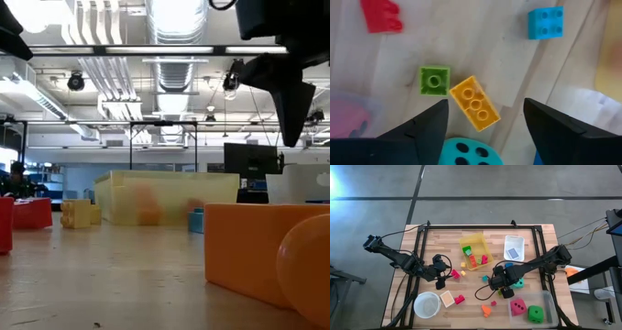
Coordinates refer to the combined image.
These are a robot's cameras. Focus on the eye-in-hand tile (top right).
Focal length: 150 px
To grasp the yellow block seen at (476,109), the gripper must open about 3 centimetres.
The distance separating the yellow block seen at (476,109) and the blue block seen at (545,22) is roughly 12 centimetres.
